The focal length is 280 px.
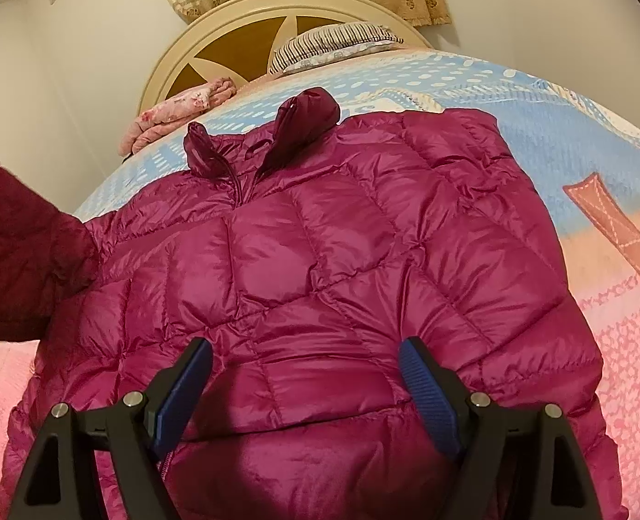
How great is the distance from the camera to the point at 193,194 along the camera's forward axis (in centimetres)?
27.8

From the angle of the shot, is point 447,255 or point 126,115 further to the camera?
point 126,115

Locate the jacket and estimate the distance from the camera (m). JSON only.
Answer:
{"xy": [302, 270], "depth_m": 0.141}

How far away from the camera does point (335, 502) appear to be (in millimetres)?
67

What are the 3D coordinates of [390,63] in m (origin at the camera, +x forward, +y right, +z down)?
(0.666, 0.215, -0.578)

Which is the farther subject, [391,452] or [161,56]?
[161,56]

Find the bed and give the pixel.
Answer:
[578, 141]

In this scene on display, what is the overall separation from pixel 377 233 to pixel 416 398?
0.08 meters

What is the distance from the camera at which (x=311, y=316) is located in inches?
4.90

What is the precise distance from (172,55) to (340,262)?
1.77 metres

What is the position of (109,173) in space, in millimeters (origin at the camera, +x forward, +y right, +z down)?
(1645, -1601, -678)

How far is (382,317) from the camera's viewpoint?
0.12 m

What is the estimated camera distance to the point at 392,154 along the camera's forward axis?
18.5cm

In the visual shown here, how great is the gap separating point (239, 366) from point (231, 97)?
137.8 cm

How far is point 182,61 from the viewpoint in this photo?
46.39 inches

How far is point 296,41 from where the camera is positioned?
1.03 m

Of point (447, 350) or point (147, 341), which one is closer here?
point (447, 350)

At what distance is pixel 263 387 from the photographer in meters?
0.10

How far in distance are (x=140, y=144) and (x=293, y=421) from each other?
135.3cm
